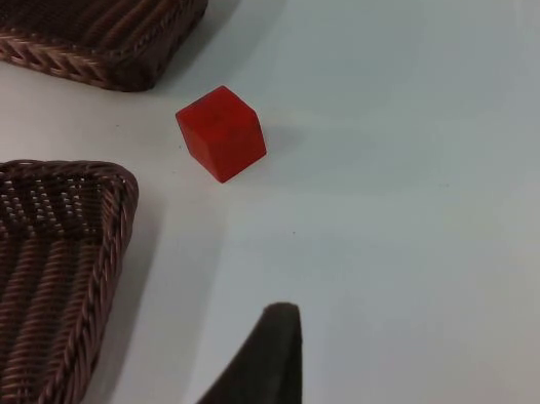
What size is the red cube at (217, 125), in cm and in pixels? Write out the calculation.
Physical span ≈ 6.6 cm
Edge pixels: (201, 97), (243, 168)
Span in pixels = √((243 - 201)² + (168 - 97)²) = 82 px
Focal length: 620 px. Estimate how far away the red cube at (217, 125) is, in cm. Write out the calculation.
Distance from the camera = focal length × physical span / span in pixels = 620 × 6.6 / 82 = 49.9 cm
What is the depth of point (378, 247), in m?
0.457
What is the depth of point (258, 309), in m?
0.433
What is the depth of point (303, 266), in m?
0.452
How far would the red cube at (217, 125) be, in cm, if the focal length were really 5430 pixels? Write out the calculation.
Distance from the camera = focal length × physical span / span in pixels = 5430 × 6.6 / 82 = 437.0 cm
